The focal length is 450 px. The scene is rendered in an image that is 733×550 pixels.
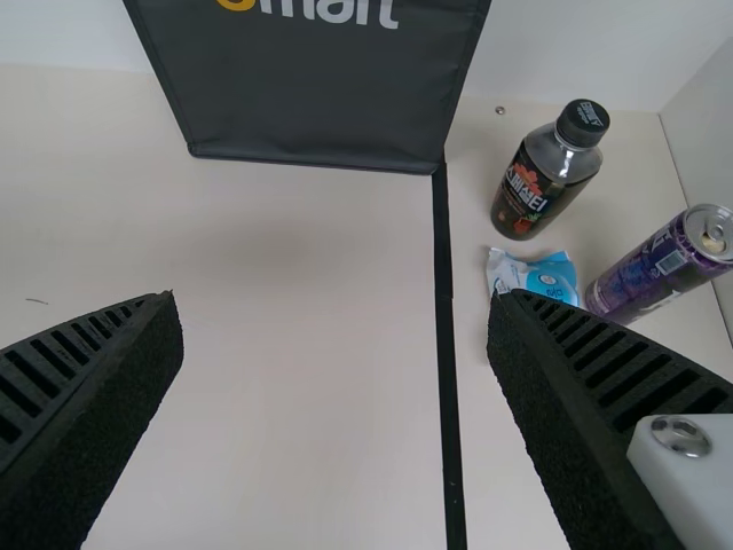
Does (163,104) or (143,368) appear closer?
(143,368)

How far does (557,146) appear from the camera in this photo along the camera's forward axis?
1.309 feet

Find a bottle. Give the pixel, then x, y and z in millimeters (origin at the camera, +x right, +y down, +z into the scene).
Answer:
(546, 172), at (164, -93, 409)

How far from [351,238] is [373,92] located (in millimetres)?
153

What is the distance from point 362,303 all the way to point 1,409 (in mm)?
399

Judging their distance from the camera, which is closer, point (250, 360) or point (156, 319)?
point (156, 319)

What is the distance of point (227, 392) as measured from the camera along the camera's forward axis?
16.49 inches

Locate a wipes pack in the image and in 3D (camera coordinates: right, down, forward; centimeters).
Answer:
(533,276), at (15.9, 0.2, 43.0)

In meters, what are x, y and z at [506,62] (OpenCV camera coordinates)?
(0.174, -0.264, 0.557)

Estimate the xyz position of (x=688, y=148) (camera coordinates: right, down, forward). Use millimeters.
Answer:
(405, -159, 560)

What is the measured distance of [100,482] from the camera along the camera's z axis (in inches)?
3.03

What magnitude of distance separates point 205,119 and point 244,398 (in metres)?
0.29

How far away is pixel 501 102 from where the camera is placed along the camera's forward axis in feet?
1.98

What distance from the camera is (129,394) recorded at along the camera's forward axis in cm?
8.7

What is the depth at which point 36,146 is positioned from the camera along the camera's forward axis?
0.52 m

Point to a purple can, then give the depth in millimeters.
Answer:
(662, 265), 376 millimeters

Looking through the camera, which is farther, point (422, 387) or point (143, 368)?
point (422, 387)

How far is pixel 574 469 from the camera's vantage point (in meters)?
0.07

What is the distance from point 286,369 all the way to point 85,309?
211mm

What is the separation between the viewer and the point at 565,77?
57.4 centimetres
